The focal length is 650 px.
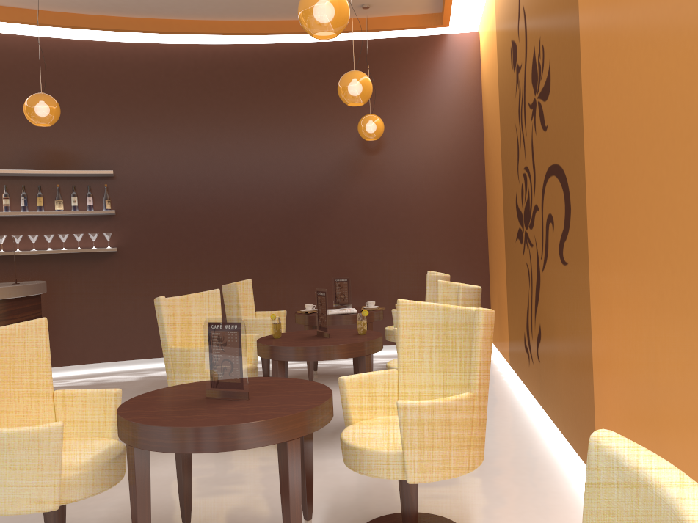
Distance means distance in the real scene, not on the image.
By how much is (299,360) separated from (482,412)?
1660mm

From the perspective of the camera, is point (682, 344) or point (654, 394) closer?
point (682, 344)

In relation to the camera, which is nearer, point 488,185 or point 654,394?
point 654,394

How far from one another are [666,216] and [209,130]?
252 inches

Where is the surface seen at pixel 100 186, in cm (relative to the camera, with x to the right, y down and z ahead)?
(-286, -86, 748)

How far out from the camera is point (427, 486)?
3.46 metres

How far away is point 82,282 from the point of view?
7425 millimetres

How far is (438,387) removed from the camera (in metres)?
3.12

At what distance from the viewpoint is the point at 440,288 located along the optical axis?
4.88 m

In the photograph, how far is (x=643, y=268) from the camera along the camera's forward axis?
238 centimetres

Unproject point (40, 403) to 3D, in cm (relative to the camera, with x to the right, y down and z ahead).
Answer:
(-141, 65, 300)

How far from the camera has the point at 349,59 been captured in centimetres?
783

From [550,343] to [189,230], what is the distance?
4.84 meters

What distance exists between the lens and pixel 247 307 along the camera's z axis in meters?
6.70

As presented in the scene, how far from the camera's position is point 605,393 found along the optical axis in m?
2.95

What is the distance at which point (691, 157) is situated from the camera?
6.30 feet

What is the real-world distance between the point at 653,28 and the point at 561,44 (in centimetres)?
140

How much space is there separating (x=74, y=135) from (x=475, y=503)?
6.19 metres

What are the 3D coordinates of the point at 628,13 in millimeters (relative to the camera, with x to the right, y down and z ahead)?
(1045, -927, 2418)

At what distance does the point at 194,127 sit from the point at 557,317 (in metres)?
5.27

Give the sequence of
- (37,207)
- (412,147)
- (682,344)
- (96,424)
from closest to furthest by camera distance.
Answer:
(682,344) → (96,424) → (37,207) → (412,147)

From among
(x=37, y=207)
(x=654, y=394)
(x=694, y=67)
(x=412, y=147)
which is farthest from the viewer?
(x=412, y=147)

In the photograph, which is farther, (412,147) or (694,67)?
(412,147)
